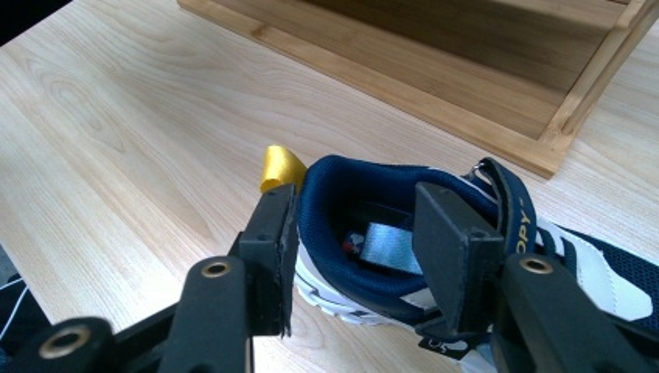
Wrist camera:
[INFO] the surface at (213, 241) z distance from camera: 26.1 centimeters
[INFO] the surface at (411, 254) z distance from camera: 17.3 centimeters
[INFO] the surface at (582, 263) z distance from camera: 16.2 centimeters
[INFO] the surface at (401, 19) z distance from camera: 34.8 centimeters
[INFO] the surface at (370, 224) z distance from camera: 17.7 centimeters
[INFO] the surface at (128, 269) z distance from camera: 26.1 centimeters
